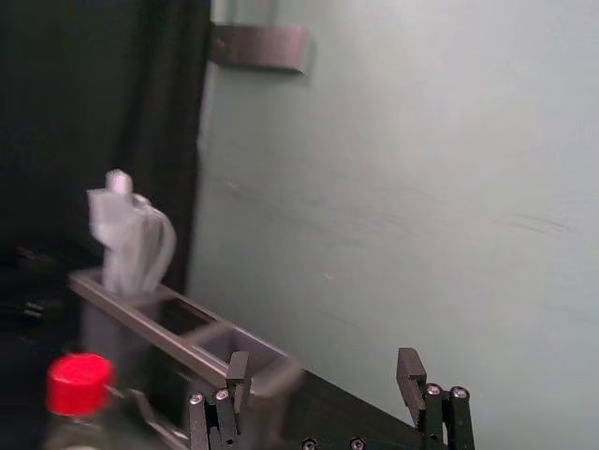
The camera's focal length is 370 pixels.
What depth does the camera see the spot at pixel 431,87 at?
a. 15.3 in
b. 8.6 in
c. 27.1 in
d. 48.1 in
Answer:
c
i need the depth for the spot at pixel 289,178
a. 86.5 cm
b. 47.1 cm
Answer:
a
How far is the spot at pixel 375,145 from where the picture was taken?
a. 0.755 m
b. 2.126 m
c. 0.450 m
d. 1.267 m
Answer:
a
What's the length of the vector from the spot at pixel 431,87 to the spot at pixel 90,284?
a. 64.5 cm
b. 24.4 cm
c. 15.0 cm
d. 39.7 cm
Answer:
a
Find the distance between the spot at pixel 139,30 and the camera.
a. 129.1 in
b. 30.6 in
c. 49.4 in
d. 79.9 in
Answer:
b
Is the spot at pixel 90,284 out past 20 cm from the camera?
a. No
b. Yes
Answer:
b
